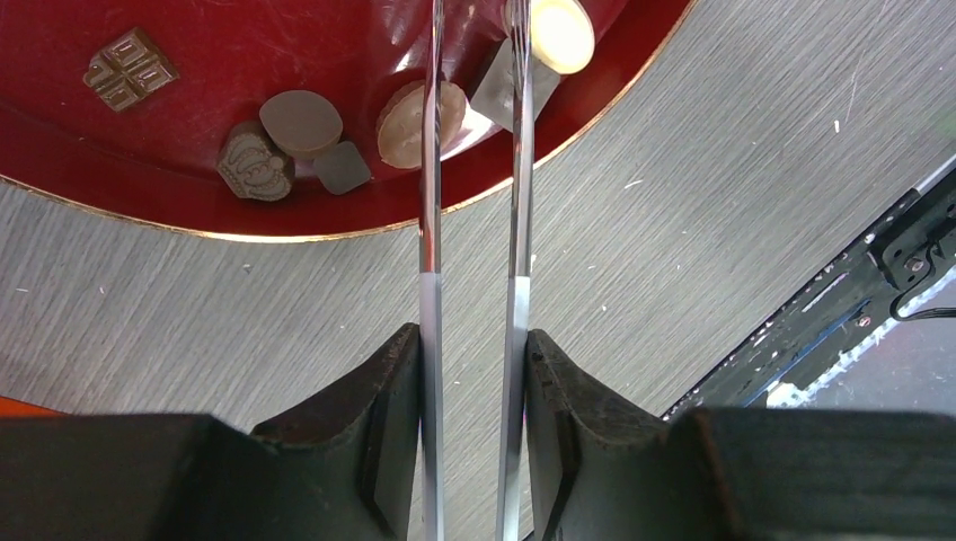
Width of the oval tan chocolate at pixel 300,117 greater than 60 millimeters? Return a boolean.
False

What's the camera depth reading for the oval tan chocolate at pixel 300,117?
165 millimeters

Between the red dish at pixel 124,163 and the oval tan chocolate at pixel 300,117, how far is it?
62 millimeters

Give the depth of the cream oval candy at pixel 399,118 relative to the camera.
170 millimeters

